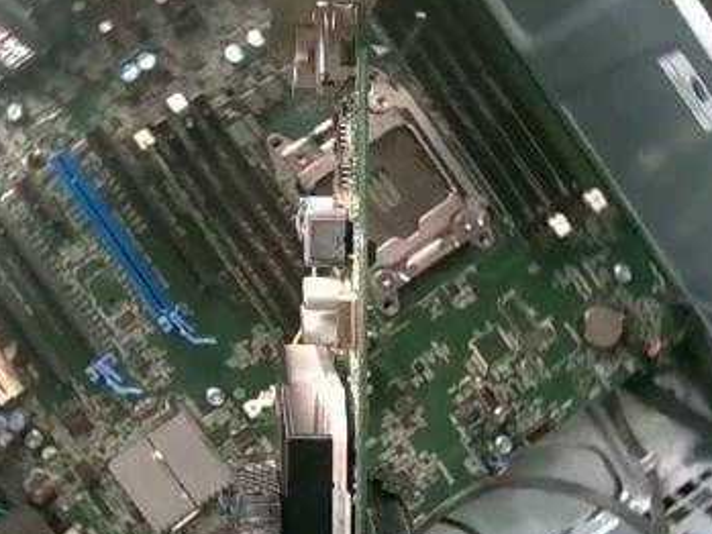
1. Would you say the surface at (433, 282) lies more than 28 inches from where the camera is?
No
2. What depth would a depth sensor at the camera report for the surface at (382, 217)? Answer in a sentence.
The distance between the lens and the surface at (382, 217) is 15.1 inches.
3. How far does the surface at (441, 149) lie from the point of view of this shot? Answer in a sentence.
The surface at (441, 149) has a depth from the camera of 15.2 inches.
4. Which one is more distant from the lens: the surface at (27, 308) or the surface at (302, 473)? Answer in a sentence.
From the camera's viewpoint, the farther of the surface at (27, 308) and the surface at (302, 473) is the surface at (27, 308).
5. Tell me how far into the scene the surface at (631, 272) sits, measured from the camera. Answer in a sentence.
Measured from the camera, the surface at (631, 272) is 15.8 inches away.
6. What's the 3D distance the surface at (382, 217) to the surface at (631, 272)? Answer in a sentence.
A straight line from the surface at (382, 217) to the surface at (631, 272) would be 4.9 inches long.
